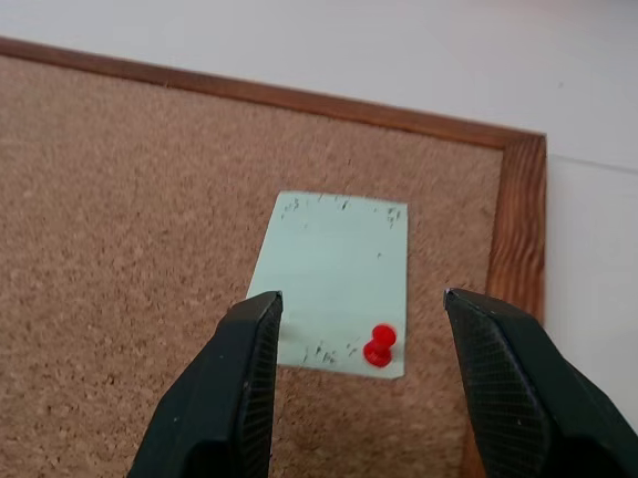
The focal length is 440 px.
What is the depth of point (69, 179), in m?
0.181
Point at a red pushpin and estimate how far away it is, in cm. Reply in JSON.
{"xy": [378, 354], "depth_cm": 12.6}
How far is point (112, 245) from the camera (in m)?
0.156
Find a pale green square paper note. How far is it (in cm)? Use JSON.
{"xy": [333, 249], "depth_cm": 15.5}
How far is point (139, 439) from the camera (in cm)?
11.0
